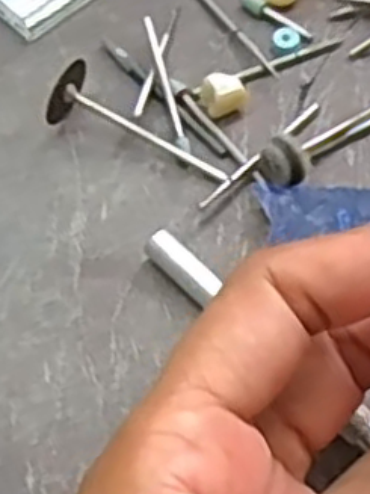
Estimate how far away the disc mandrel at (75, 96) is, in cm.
22.8
